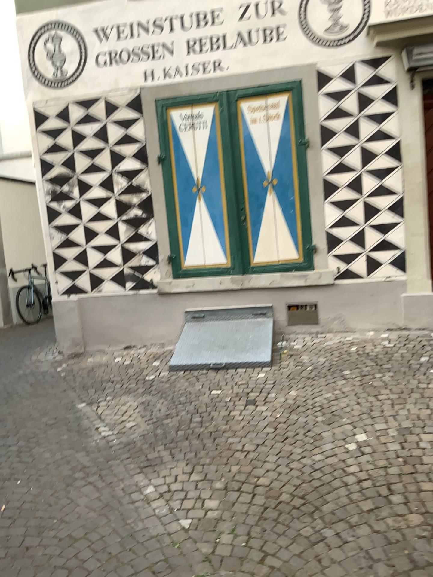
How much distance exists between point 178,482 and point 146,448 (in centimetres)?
50

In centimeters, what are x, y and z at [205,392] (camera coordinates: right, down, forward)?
(-10, 87, 400)

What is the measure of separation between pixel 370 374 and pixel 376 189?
2.00m

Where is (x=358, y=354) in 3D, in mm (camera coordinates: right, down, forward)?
(1269, 603, 4340)

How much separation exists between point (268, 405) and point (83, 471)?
138 cm

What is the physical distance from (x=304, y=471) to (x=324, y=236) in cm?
283

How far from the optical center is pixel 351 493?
8.07 ft

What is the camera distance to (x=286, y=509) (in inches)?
94.8

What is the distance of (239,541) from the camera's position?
2229mm

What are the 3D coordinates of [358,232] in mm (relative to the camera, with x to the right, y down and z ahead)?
(1433, -555, 4902)

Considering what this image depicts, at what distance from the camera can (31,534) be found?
2.35 meters

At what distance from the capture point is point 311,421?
3.26 m

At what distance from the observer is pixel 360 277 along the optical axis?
16.2 feet

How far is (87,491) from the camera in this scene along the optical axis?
273 cm

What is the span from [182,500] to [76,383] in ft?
7.44

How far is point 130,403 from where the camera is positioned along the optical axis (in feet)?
13.0

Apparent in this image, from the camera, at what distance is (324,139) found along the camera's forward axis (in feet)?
16.2

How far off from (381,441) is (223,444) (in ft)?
3.21
